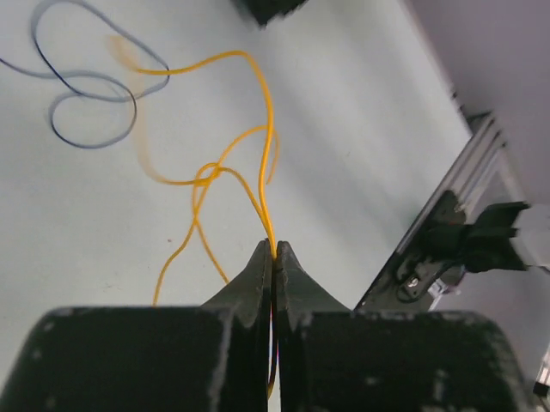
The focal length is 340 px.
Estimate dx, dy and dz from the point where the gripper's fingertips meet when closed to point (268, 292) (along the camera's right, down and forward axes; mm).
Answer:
(-1, 6, -55)

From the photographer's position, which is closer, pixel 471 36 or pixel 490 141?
pixel 471 36

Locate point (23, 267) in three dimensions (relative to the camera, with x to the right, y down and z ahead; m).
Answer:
(-0.218, 0.050, 0.285)

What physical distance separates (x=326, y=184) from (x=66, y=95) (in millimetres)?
307

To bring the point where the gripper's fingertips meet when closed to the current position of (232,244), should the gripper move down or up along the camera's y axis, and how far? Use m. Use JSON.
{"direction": "down", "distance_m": 0.023}

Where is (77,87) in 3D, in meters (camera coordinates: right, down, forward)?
(-0.187, -0.113, 0.311)

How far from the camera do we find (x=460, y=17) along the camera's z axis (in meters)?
0.577

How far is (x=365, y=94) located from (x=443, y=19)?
25.6 cm

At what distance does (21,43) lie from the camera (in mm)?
291

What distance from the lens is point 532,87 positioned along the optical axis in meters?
0.586

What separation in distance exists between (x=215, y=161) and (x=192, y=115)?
5.5 centimetres

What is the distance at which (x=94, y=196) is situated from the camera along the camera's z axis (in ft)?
1.031

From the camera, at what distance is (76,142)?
1.012 feet

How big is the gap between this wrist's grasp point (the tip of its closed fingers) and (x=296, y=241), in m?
0.276

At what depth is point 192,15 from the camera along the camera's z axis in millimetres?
368

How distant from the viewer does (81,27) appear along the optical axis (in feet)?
1.030

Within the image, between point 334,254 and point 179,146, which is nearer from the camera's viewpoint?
point 179,146

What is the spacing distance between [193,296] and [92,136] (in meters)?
0.188

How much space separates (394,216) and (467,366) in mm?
510

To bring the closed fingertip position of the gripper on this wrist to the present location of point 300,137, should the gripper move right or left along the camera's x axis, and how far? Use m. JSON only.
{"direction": "right", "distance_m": 0.031}

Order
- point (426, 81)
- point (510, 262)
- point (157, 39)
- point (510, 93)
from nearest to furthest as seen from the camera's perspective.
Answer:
1. point (157, 39)
2. point (510, 262)
3. point (426, 81)
4. point (510, 93)

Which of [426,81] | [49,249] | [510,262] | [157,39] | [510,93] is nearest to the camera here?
[49,249]

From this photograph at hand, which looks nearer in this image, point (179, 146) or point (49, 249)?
point (49, 249)

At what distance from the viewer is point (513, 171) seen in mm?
696

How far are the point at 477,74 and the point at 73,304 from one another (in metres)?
0.732

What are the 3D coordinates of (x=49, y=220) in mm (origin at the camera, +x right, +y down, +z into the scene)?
(-203, 10, 295)

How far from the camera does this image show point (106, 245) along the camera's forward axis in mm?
317
